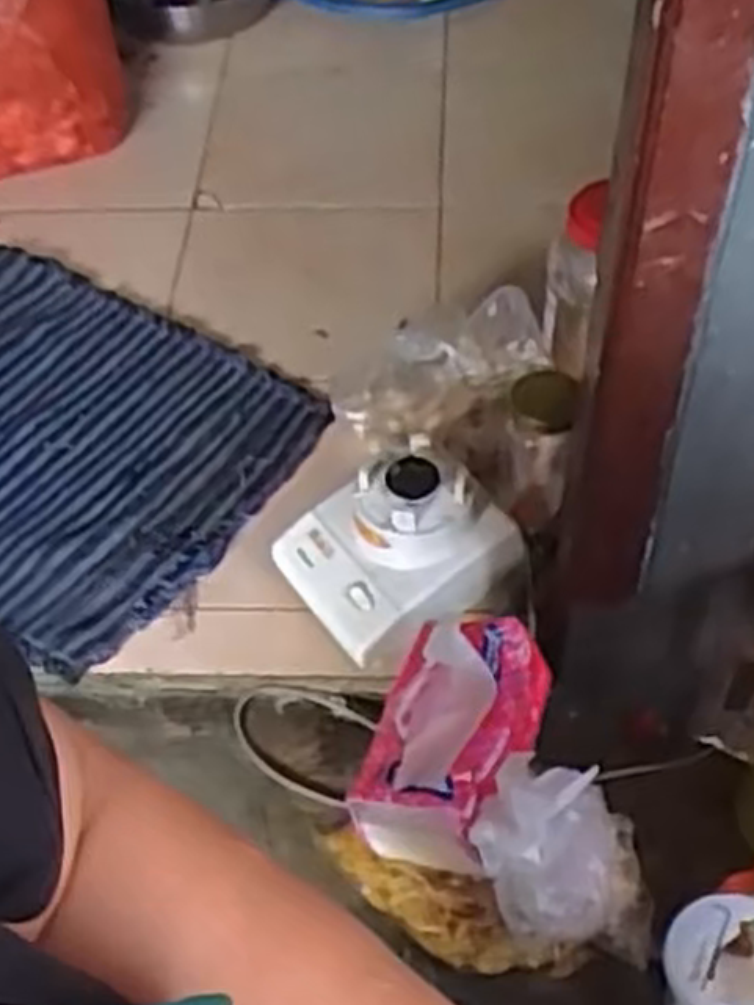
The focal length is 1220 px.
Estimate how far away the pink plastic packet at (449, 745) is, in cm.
89.7
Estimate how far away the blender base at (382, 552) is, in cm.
101.0
